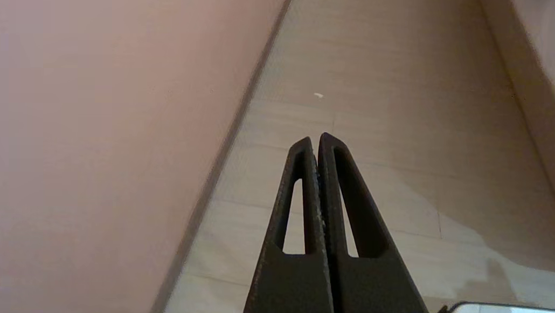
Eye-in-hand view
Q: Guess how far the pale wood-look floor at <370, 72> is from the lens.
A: 47.9in.
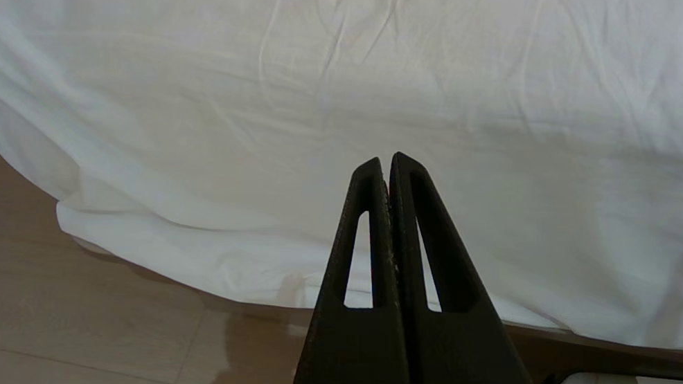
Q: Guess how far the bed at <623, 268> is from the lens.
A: 14.6in.
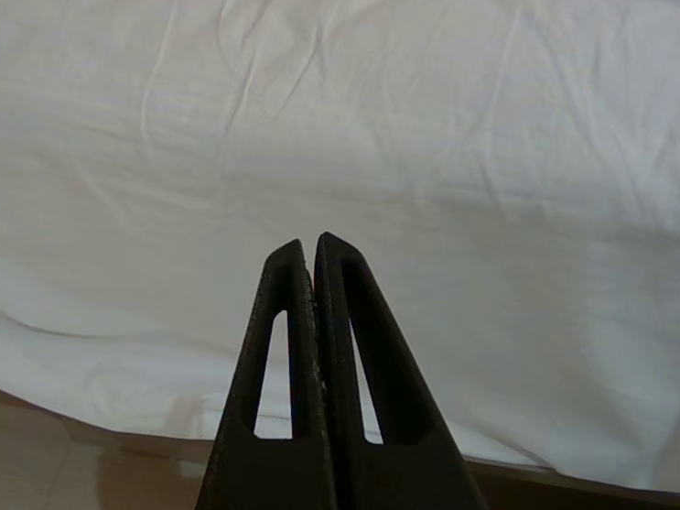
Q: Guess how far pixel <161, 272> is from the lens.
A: 15.5in.
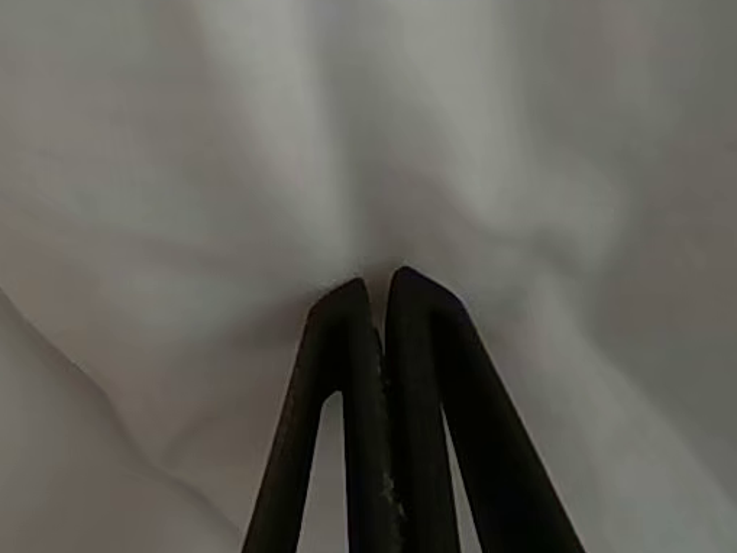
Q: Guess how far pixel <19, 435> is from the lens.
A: 4.8in.
